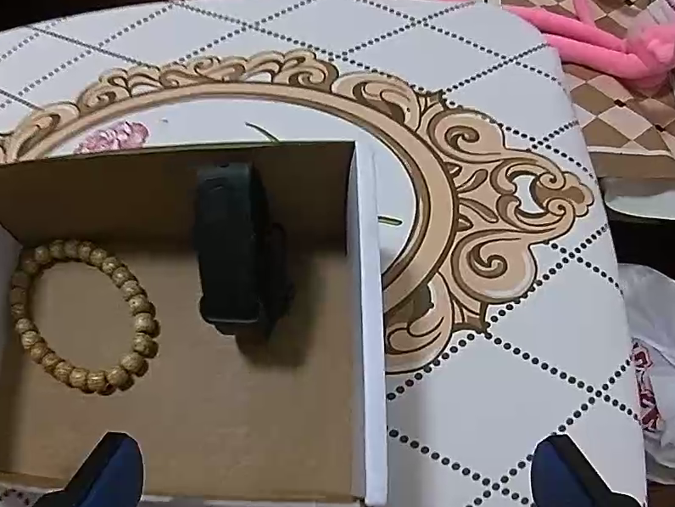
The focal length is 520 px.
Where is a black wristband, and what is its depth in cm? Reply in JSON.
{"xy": [238, 255], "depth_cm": 17.3}
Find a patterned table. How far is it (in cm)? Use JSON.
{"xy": [510, 442], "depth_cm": 20.7}
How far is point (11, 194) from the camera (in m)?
0.193
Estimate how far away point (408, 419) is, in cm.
21.2
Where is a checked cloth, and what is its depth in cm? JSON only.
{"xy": [654, 127], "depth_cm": 55.7}
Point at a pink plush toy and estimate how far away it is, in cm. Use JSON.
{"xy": [662, 8], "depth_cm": 50.5}
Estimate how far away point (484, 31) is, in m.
0.299
